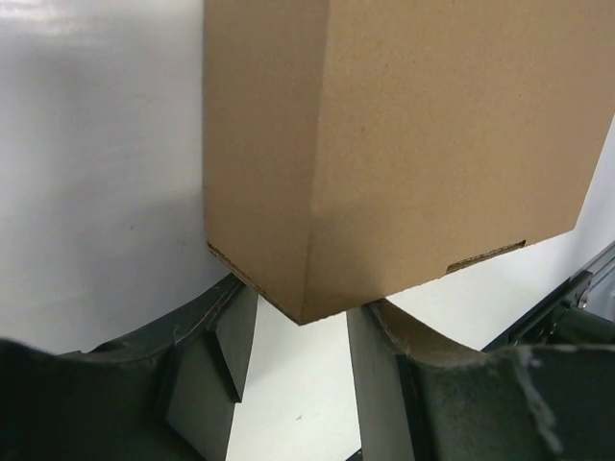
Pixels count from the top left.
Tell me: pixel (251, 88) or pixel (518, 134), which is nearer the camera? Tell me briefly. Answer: pixel (251, 88)
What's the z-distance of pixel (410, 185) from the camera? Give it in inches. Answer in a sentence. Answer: That's 4.0 in.
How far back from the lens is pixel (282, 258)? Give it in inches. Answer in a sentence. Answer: I'd estimate 3.8 in.
